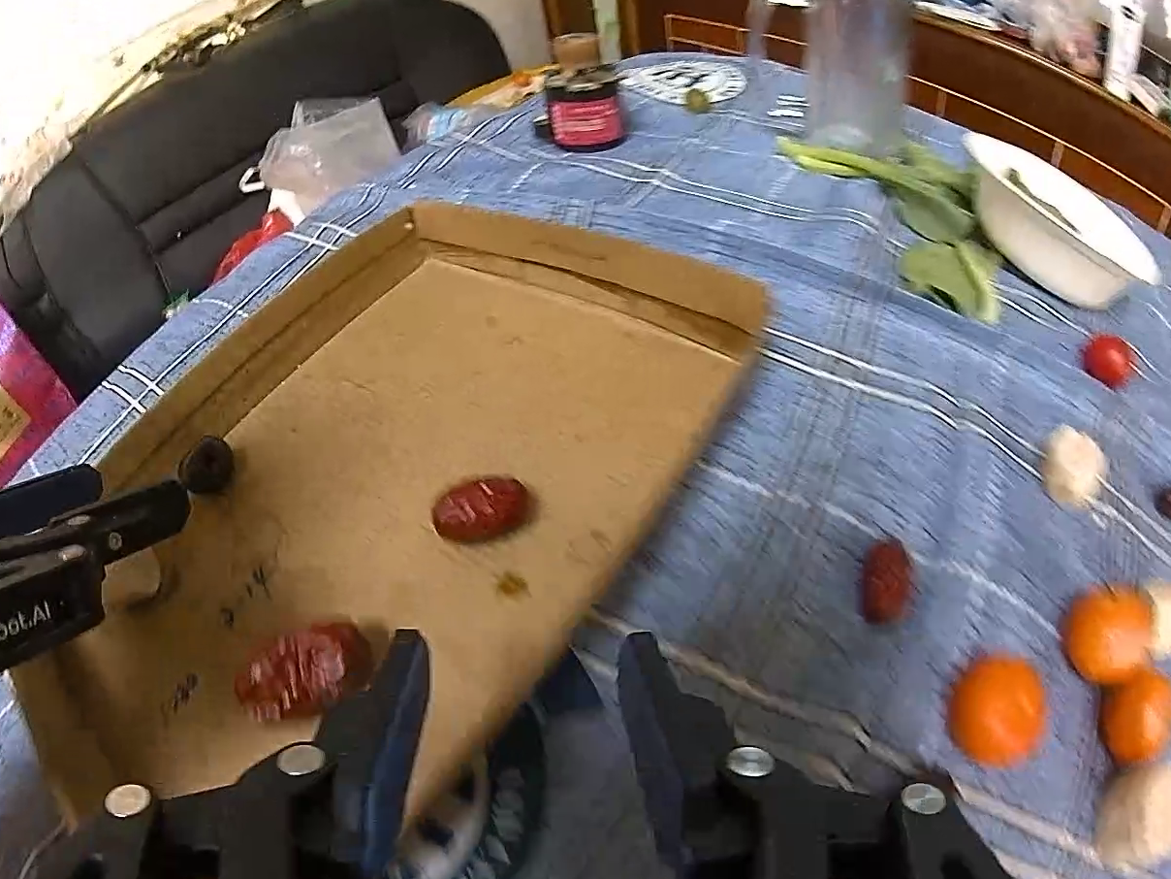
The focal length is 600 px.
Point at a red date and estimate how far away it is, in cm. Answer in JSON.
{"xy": [477, 510], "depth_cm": 19.3}
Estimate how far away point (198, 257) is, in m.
0.900
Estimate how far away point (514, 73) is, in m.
1.220
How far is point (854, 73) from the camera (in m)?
0.281
